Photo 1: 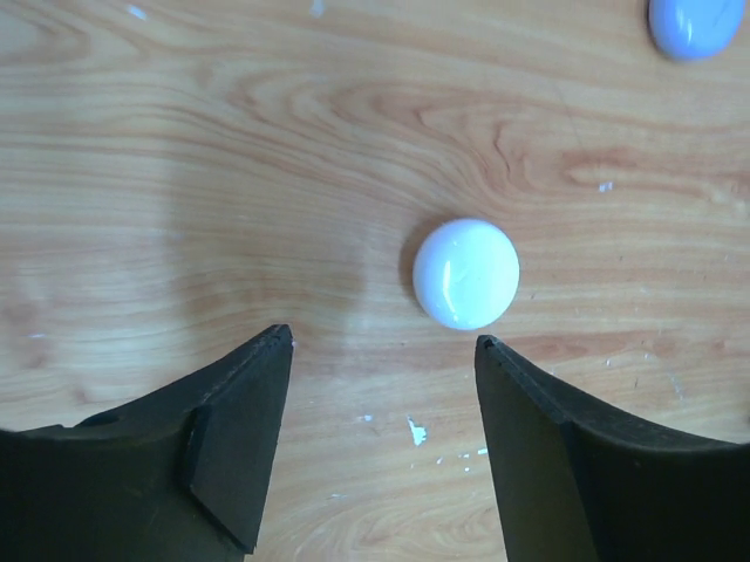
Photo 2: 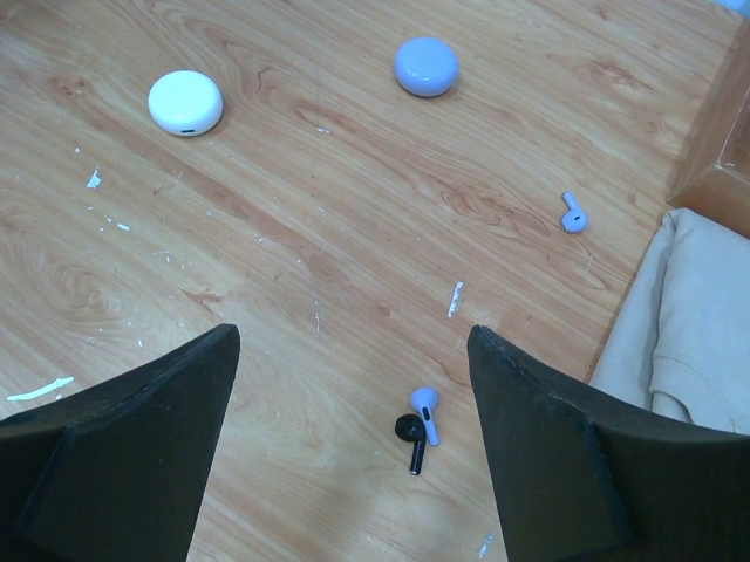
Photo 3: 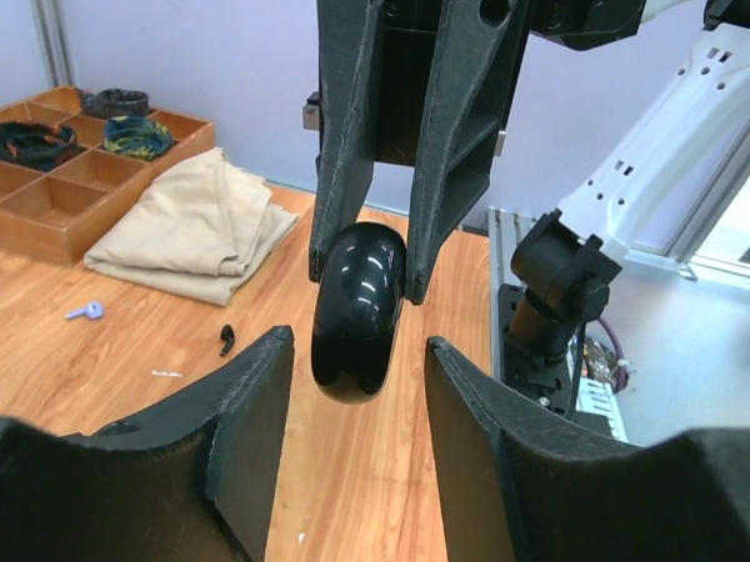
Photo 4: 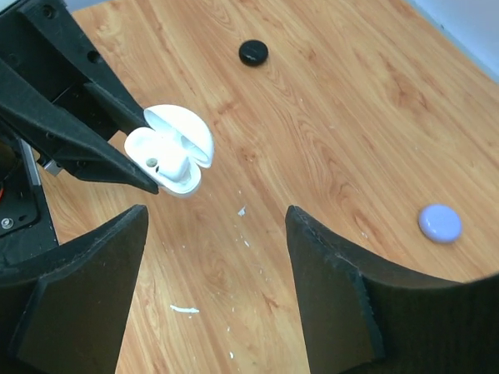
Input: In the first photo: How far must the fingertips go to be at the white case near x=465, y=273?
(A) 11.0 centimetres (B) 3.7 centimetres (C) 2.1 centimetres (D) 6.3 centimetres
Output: D
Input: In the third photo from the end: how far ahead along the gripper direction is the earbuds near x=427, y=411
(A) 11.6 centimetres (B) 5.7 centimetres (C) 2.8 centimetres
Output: C
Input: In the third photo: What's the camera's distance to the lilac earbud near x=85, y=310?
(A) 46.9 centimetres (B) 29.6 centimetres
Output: A
